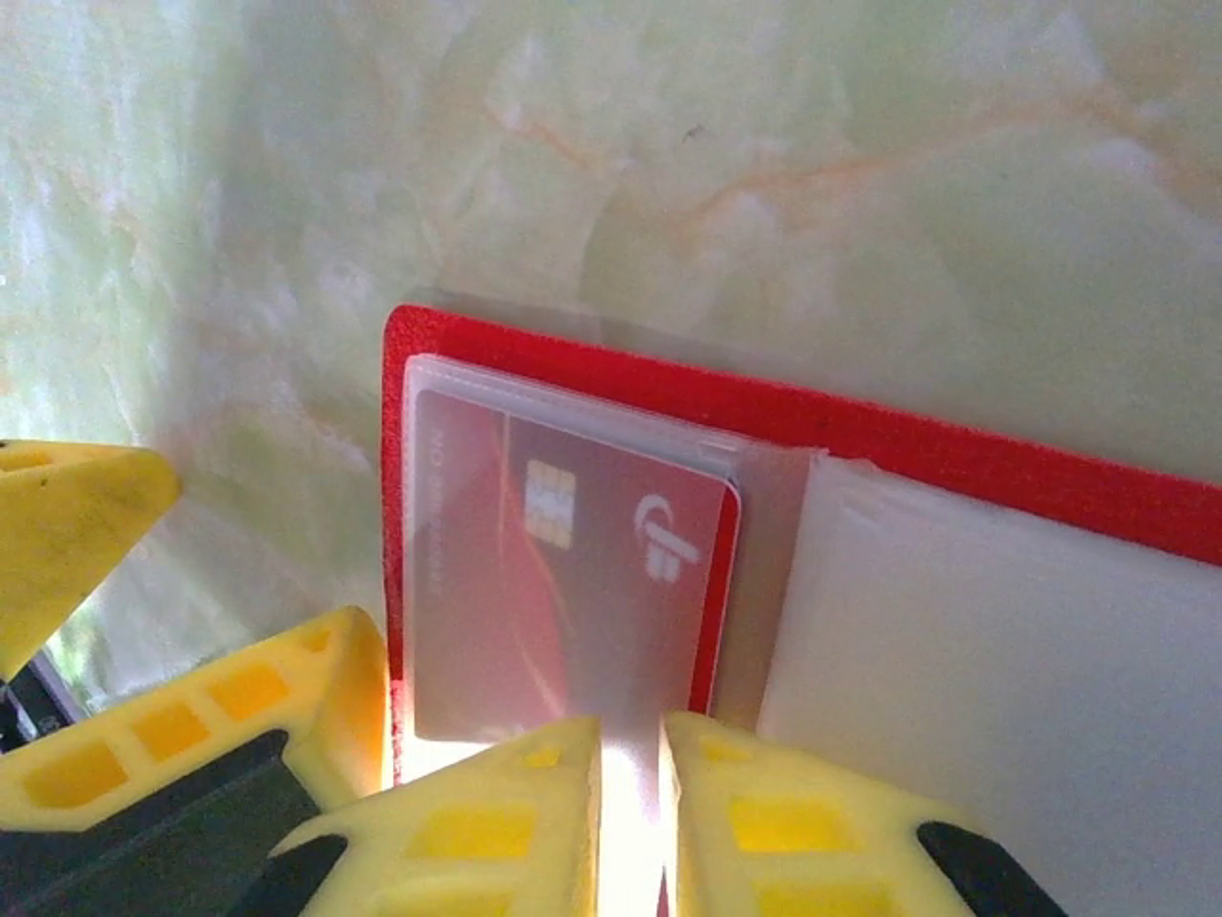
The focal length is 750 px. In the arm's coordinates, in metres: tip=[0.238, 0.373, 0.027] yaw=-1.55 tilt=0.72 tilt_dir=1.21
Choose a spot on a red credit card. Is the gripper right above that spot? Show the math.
Red credit card: at (569, 558)
Going straight down, the gripper lands at: (656, 732)
Error right in the image ~ -0.013 m
Error up in the image ~ 0.021 m
Image right, in the arm's axes = (cos(yaw), sin(yaw)) = (cos(-1.55), sin(-1.55)) = (0.021, -1.000)
Image up, in the arm's axes = (-sin(yaw), cos(yaw)) = (1.000, 0.021)
Move = error right * image right + error up * image up = -0.013 * (0.021, -1.000) + 0.021 * (1.000, 0.021) = (0.021, 0.013) m
New position = tip + move = (0.238, 0.373) + (0.021, 0.013) = (0.259, 0.386) m
Length of the move = sqrt(0.021**2 + 0.013**2) = 0.025 m
Lined up (within 0.02 m)? 0.025 >= 0.02, so no
